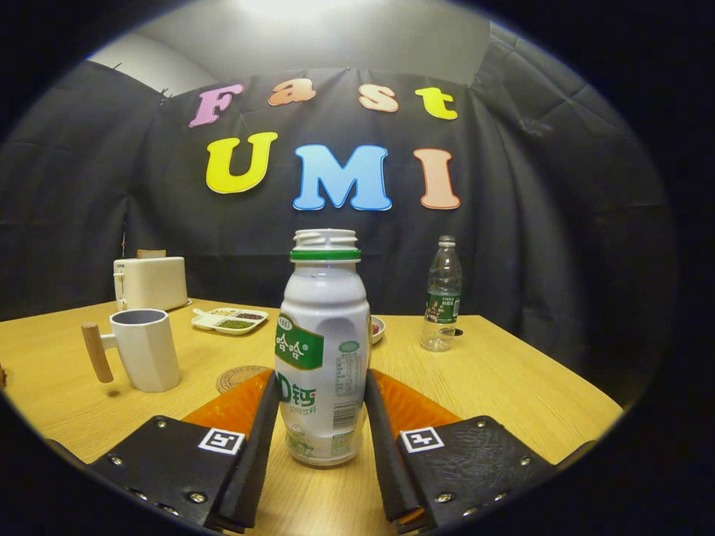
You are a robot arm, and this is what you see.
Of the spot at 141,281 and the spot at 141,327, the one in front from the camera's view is the spot at 141,327.
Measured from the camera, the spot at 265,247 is 86.4 cm away.
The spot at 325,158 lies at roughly 87.2 cm from the camera.
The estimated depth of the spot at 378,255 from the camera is 88.4 cm.
